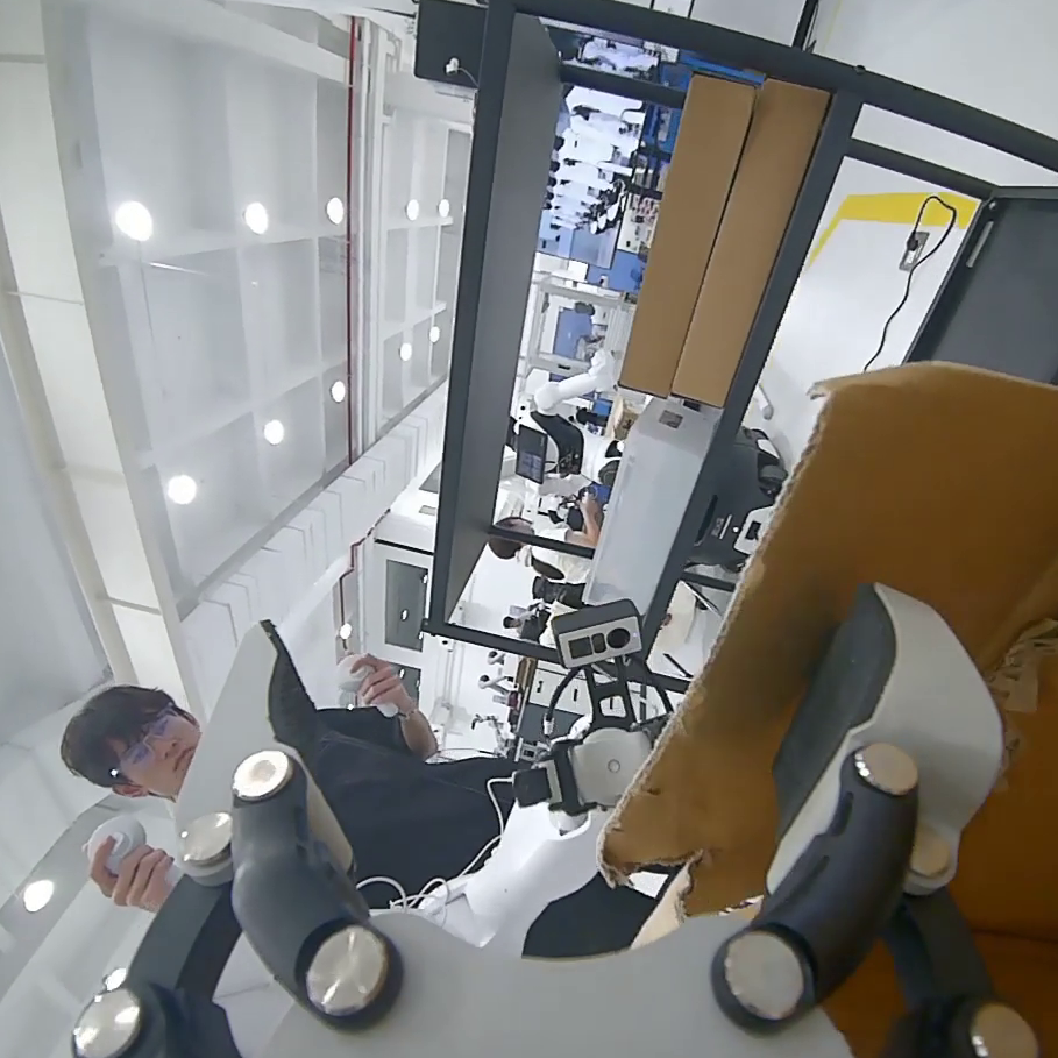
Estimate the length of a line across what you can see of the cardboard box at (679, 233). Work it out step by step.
Real size ~ 6.0 cm
Edge pixels: (656, 228), (714, 242)
Apparent size = sqrt((714 - 656)**2 + (242 - 228)**2) = 60 px
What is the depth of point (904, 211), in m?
1.591
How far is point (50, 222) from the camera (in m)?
3.001
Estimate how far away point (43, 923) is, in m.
3.405
